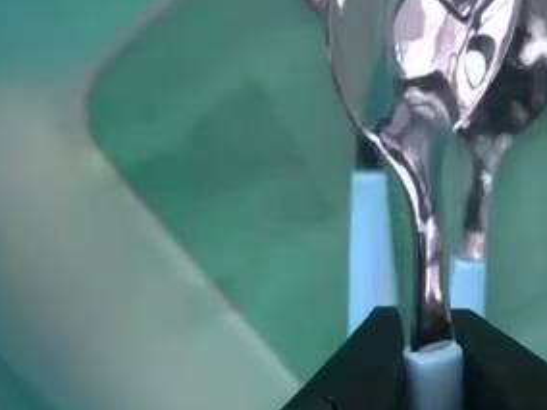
1. From where this photo was taken, how far away is point (347, 251)? Give it in inches. Format: JSON
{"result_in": 6.1}
2. Guess how far point (160, 70) is from the lens. Give it in inches. Format: JSON
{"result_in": 6.1}
3. what is distance of point (436, 366) to the camera
Give it in inches. Format: JSON
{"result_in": 3.3}
4. Can you see whether point (490, 239) or point (81, 226) is farther from the camera? Format: JSON
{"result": "point (81, 226)"}
5. From this vantage point, how far off is point (176, 214)? Give it in inches. Format: JSON
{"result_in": 6.5}
